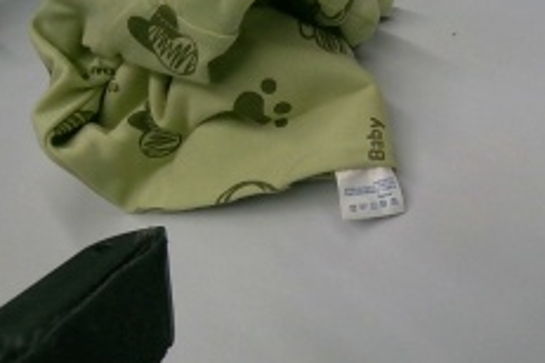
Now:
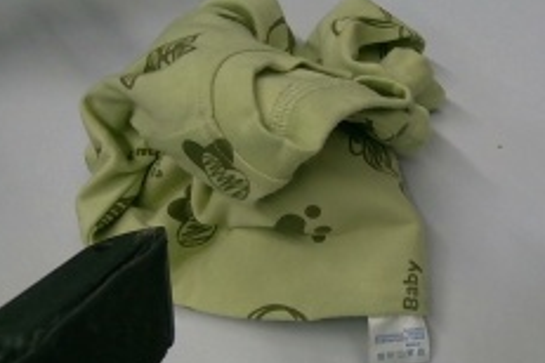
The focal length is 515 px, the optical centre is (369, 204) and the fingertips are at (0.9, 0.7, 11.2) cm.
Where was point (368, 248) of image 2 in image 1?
[329, 116]
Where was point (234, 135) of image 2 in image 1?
out of view
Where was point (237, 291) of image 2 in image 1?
[203, 181]
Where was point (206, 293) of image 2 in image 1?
[174, 192]
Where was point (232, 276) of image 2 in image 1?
[197, 170]
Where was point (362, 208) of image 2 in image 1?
[317, 76]
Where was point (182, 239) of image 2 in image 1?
[146, 148]
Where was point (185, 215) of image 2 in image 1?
[147, 126]
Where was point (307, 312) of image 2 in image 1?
[275, 181]
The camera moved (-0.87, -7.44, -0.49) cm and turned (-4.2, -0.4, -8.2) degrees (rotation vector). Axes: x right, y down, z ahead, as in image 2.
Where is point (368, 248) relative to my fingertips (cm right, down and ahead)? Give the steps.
Same point in image 1: (329, 116)
Lens distortion: small
Without the rotation = (329, 116) rotated by (4.2, 0.4, 8.2) degrees = (348, 72)
Parallax in y = 72 - 248 = -176 px
Pixels from centre = 72 - 204 = -132 px
Depth = (focal length * move down - pixels from centre * move ahead) / parallax = (515 * (-7.44) - (-132) * (-0.49)) / (-176) = (-3831.6 - 64.68) / (-176) = -3896.28 / (-176) = 22.1 cm
Right of the camera = (x - centre x) * depth / focal length = (368 - 369) * 22.1 / 515 = 0.0 cm
Down from the camera = (y - centre y) * depth / focal length = (248 - 204) * 22.1 / 515 = 1.9 cm
From the fingertips = (right, down, depth) - fingertips = (0.0, 1.9, 22.1) - (0.9, 0.7, 11.2) = (-0.9, 1.2, 10.9) cm
Between the fingers? no
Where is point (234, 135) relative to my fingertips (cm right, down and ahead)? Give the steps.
Same point in image 1: out of view, so can't triangulate
Estimated depth ≈ 18.9 cm
Right of the camera = (x - centre x) * depth / focal length = (234 - 369) * 18.9 / 515 = -5.0 cm
Down from the camera = (y - centre y) * depth / focal length = (135 - 204) * 18.9 / 515 = -2.5 cm
From the fingertips = (right, down, depth) - fingertips = (-5.0, -2.5, 18.9) - (0.9, 0.7, 11.2) = (-5.9, -3.2, 7.7) cm
Between the fingers? no
